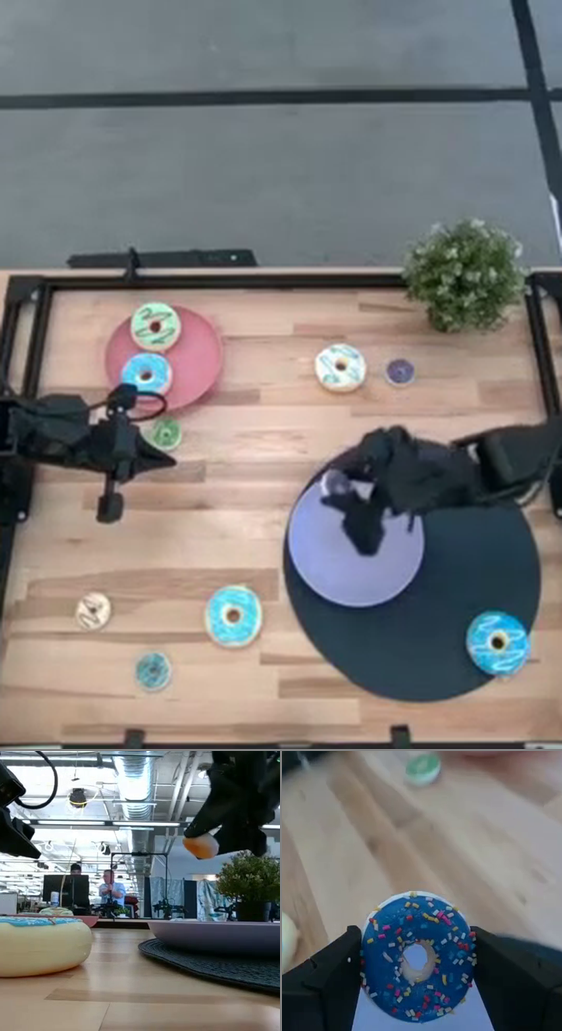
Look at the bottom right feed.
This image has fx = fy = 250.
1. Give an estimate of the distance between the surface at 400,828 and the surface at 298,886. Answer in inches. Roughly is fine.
6 inches
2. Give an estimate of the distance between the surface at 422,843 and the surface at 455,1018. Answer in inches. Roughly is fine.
7 inches
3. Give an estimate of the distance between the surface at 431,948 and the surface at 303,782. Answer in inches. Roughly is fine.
17 inches
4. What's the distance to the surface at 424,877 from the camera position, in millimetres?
270 millimetres
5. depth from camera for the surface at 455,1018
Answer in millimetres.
192 millimetres
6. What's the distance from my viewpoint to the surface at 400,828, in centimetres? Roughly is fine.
31 centimetres
